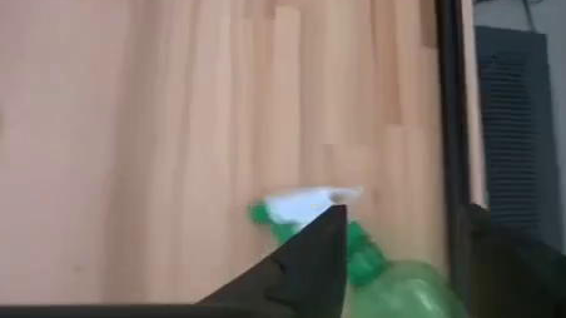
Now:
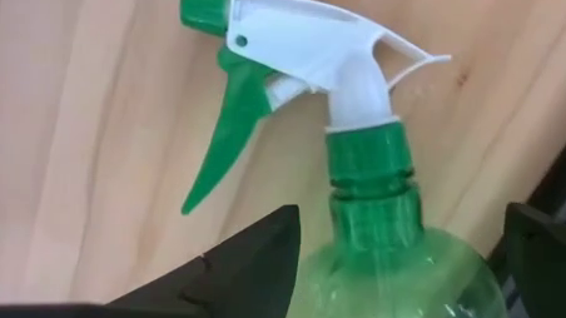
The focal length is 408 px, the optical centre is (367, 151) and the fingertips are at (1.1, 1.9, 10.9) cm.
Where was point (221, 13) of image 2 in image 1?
[265, 211]
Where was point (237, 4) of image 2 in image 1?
[270, 203]
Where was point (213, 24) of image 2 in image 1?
[264, 217]
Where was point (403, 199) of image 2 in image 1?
[368, 249]
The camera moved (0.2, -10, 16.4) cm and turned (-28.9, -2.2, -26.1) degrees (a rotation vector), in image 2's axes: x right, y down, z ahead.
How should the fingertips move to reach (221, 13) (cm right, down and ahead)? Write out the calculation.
Same point in image 1: (265, 211)
Lens distortion: small
With the camera's turn undone = (265, 211) rotated by (28.9, 2.2, 26.1) degrees = (306, -47)
Shift in x = 306 − 221 = 85 px
Pixels from centre = 306 − 367 = -61 px
Depth = (focal length × move right − pixels from centre × move ahead) ÷ shift = (408 × 0.2 − (-61) × 16.4) ÷ 85 = (81.6 − (-1000.4)) ÷ 85 = 1082 ÷ 85 = 12.7 cm
Right of the camera = (x − centre x) × depth ÷ focal length = (221 − 367) × 12.7 ÷ 408 = -4.5 cm
Down from the camera = (y − centre y) × depth ÷ focal length = (13 − 151) × 12.7 ÷ 408 = -4.3 cm
Offset = (right, down, depth) − fingertips = (-4.5, -4.3, 12.7) − (1.1, 1.9, 10.9) = (-5.6, -6.2, 1.8) cm
Is that point where the fingertips would close? no
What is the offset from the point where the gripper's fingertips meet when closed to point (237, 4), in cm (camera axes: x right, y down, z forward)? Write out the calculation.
Same point in image 1: (270, 203)
Lens distortion: small
With the camera's turn undone = (270, 203) rotated by (28.9, 2.2, 26.1) degrees = (314, -54)
Shift in x = 314 − 237 = 77 px
Pixels from centre = 314 − 367 = -53 px
Depth = (focal length × move right − pixels from centre × move ahead) ÷ shift = (408 × 0.2 − (-53) × 16.4) ÷ 77 = (81.6 − (-869.2)) ÷ 77 = 950.8 ÷ 77 = 12.3 cm
Right of the camera = (x − centre x) × depth ÷ focal length = (237 − 367) × 12.3 ÷ 408 = -3.9 cm
Down from the camera = (y − centre y) × depth ÷ focal length = (4 − 151) × 12.3 ÷ 408 = -4.4 cm
Offset = (right, down, depth) − fingertips = (-3.9, -4.4, 12.3) − (1.1, 1.9, 10.9) = (-5.0, -6.3, 1.4) cm
Is that point where the fingertips would close? no
